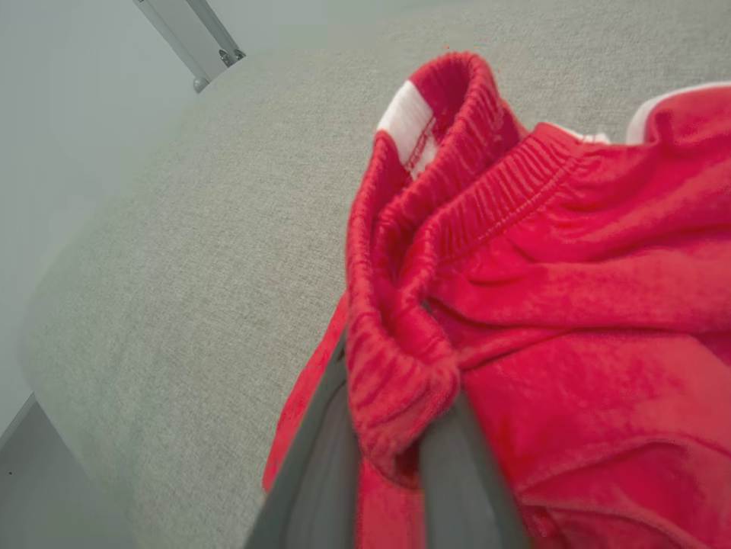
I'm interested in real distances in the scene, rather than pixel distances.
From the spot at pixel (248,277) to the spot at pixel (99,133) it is 65.5cm.
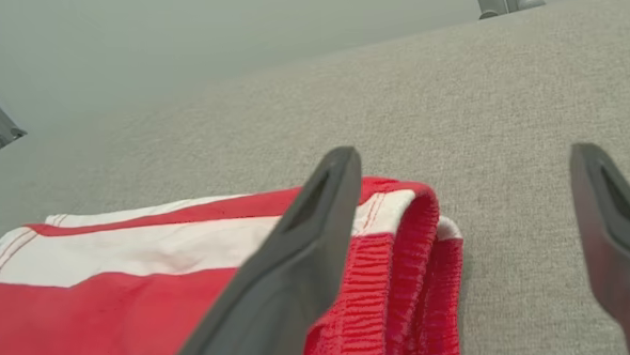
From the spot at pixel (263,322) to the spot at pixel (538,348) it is 15.3cm.
